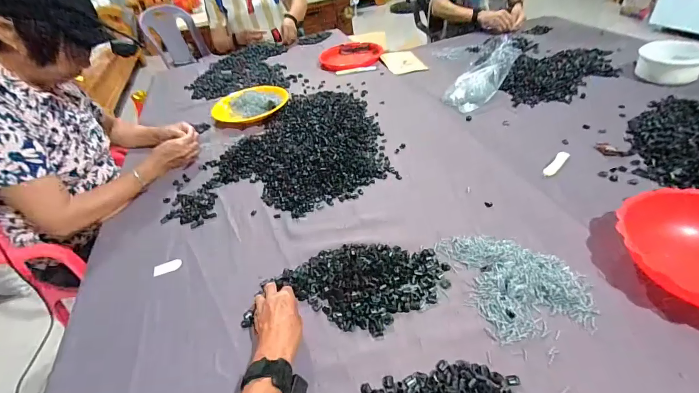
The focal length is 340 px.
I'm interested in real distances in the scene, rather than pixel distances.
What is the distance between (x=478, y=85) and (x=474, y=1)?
787 millimetres

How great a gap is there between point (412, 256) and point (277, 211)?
30.8 cm

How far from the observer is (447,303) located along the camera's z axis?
53.1 centimetres

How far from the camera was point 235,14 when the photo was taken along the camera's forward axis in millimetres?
1696

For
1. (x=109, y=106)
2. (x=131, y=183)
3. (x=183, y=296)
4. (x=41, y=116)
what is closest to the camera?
(x=183, y=296)

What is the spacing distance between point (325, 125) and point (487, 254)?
1.673 ft

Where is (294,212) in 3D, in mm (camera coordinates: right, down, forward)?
(-117, 33, 728)

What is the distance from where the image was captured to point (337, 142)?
857 millimetres

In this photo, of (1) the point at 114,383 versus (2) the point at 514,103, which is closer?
(1) the point at 114,383

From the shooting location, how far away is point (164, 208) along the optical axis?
78.4 centimetres

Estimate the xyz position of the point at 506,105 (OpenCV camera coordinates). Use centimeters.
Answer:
(46.2, -26.8, 100.5)

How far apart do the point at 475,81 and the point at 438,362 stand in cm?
84.2

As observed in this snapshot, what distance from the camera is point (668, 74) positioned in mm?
1062

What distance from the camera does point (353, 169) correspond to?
0.792 meters

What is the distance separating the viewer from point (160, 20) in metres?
2.014

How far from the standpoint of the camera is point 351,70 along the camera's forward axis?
50.62 inches

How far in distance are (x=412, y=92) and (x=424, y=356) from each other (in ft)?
2.836

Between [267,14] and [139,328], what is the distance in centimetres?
161.4

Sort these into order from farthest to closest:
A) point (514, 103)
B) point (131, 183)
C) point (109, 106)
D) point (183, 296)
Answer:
point (109, 106), point (514, 103), point (131, 183), point (183, 296)

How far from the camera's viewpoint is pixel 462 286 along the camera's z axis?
55.1 cm

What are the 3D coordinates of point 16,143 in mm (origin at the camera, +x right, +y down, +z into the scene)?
(-641, -103, 658)

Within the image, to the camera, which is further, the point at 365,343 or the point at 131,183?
the point at 131,183

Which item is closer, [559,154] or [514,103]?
[559,154]
